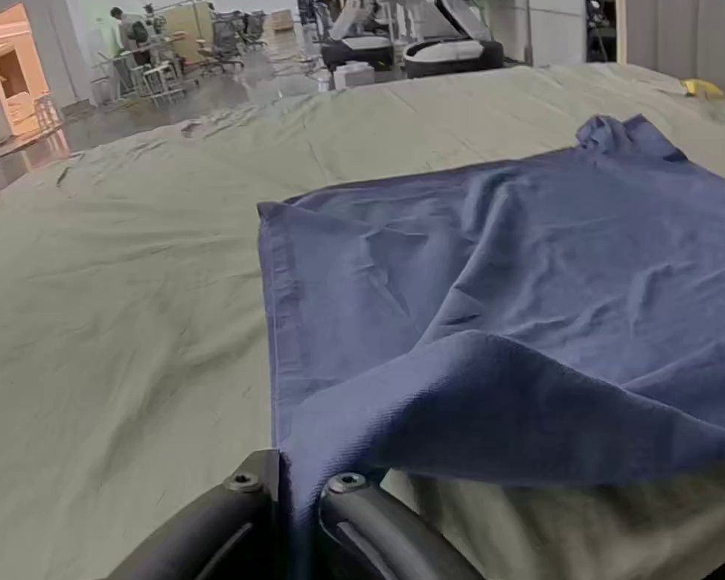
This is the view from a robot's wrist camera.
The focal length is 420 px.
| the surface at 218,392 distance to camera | 26.9 cm |
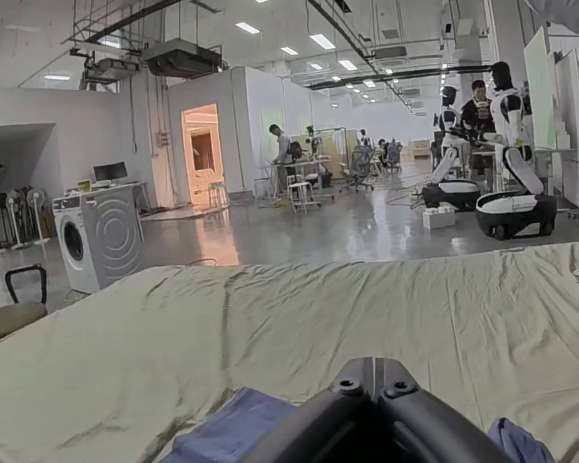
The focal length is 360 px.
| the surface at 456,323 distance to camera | 73.0 cm |
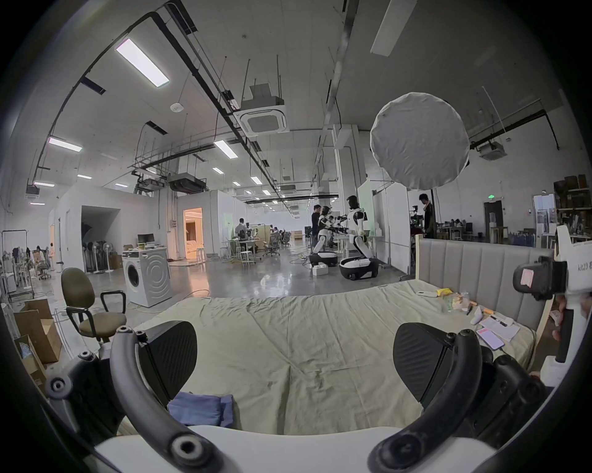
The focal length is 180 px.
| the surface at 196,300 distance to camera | 117.4 cm |
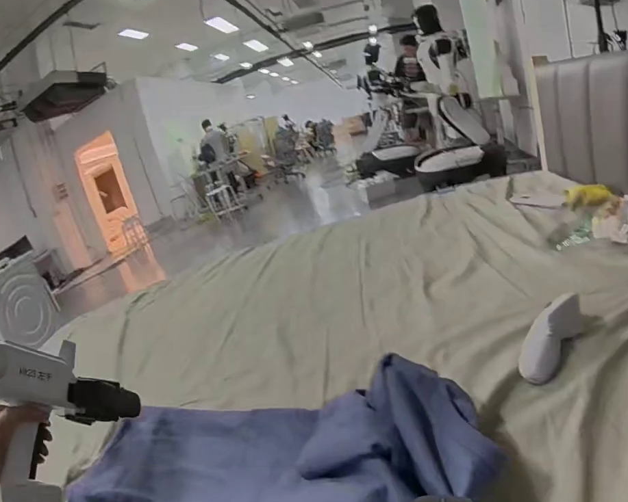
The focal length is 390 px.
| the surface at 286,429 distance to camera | 40.7 cm |
